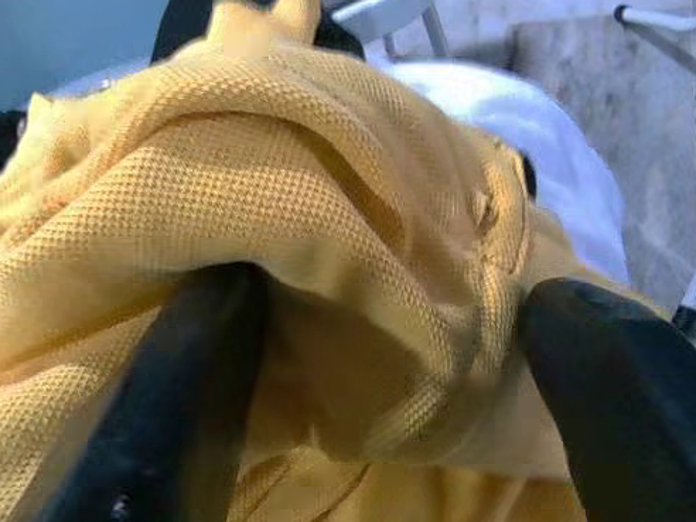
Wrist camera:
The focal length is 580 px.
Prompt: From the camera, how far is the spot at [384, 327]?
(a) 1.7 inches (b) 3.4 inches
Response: (b)

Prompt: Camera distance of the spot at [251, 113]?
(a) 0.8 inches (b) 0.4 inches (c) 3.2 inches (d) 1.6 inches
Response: (c)

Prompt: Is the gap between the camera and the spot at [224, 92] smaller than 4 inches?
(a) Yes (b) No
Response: (a)

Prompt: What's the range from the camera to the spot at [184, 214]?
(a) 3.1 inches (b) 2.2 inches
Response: (a)

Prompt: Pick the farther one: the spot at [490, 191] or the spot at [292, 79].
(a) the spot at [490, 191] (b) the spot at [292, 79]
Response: (a)

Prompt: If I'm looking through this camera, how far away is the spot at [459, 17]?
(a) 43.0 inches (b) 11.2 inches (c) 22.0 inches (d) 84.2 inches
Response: (a)

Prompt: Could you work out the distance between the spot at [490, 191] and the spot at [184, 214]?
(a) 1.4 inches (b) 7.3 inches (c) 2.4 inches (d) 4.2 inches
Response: (c)

